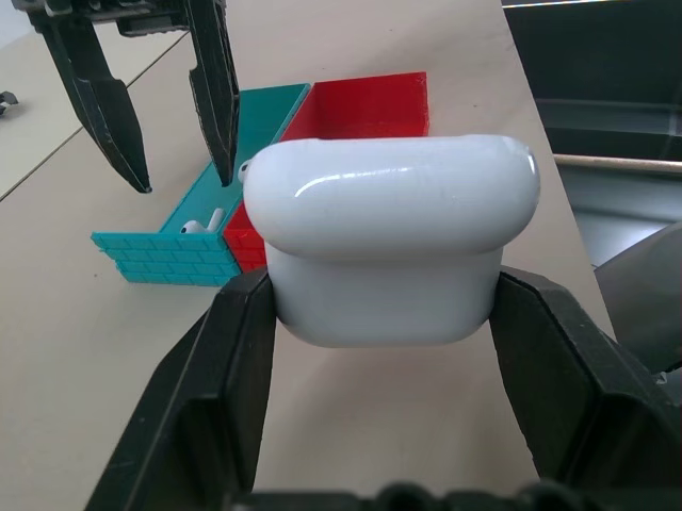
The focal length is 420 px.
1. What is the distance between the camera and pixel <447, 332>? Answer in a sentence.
I'd estimate 3.6 inches.
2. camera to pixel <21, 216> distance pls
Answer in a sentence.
That's 11.1 inches.
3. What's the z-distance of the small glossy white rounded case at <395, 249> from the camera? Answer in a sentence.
I'd say 2.9 inches.
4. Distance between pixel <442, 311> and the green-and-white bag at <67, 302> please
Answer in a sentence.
The camera can't see the green-and-white bag from here.
